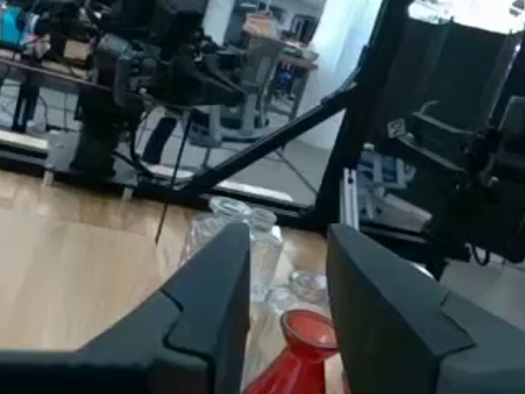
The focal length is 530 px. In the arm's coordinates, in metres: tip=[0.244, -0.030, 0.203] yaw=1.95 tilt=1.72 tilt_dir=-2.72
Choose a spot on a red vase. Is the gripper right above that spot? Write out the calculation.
Red vase: pixel (292, 380)
Going straight down, the gripper lands: below the picture
Offset right in the picture ≈ 0.058 m
Offset up in the picture ≈ 0.190 m
Picture right, in the arm's axes = (cos(yaw), sin(yaw)) = (cos(1.95), sin(1.95)) = (-0.370, 0.929)
Picture up, in the arm's axes = (-sin(yaw), cos(yaw)) = (-0.929, -0.370)
Move = offset right × picture right + offset up × picture up = 0.058 × (-0.370, 0.929) + 0.190 × (-0.929, -0.370) = (-0.198, -0.016) m
New position = tip + move = (0.244, -0.030) + (-0.198, -0.016) = (0.046, -0.046) m
Length of the move = √((-0.198)² + (-0.016)²) = 0.199 m
Lined up (within 0.02 m)? 0.199 ≥ 0.02, so no
